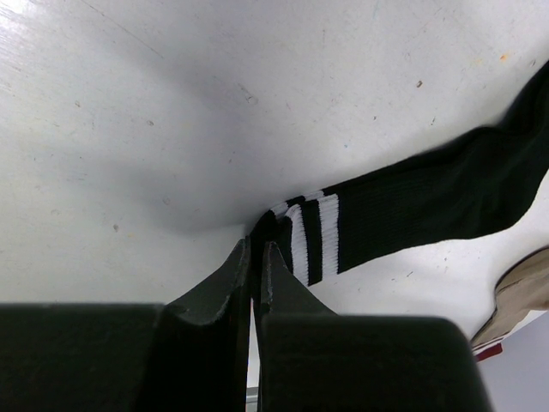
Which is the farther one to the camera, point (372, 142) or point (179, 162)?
point (372, 142)

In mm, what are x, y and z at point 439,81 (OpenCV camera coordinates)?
(73, -55, 146)

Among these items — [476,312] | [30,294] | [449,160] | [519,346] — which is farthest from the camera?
[519,346]

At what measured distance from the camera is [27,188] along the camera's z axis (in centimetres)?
11.6

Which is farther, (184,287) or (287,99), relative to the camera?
(184,287)

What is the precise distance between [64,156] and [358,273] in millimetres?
193

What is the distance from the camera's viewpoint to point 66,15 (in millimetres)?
88

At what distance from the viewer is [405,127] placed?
0.16 metres

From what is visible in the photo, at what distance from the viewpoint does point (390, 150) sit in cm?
16.5

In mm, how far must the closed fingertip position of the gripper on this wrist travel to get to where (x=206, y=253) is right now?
35

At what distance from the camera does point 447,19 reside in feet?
0.41

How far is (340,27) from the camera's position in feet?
0.38

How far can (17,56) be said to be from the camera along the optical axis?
0.09 meters

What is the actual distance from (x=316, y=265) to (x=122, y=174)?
0.12 m

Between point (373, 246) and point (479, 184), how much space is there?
7.1 centimetres

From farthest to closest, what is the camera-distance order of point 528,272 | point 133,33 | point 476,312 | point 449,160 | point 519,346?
1. point 519,346
2. point 476,312
3. point 528,272
4. point 449,160
5. point 133,33

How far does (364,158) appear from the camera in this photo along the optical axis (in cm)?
16.2

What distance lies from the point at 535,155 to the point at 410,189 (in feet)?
0.28

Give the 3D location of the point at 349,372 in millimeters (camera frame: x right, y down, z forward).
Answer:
(7, 15, 30)

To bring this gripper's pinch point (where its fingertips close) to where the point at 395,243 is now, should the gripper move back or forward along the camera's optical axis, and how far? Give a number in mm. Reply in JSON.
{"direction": "forward", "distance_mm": 55}

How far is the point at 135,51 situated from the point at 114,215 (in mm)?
66

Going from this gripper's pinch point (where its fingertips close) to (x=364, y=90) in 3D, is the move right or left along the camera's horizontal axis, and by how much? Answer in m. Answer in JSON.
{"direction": "right", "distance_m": 0.043}

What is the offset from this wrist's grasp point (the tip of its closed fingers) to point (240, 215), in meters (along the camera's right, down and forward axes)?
(-0.010, -0.014, 0.010)

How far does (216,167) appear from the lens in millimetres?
137

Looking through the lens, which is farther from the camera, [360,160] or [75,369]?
[360,160]

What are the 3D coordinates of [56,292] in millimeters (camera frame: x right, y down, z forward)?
(-100, 39, 153)

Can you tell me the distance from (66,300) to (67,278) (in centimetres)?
1.7
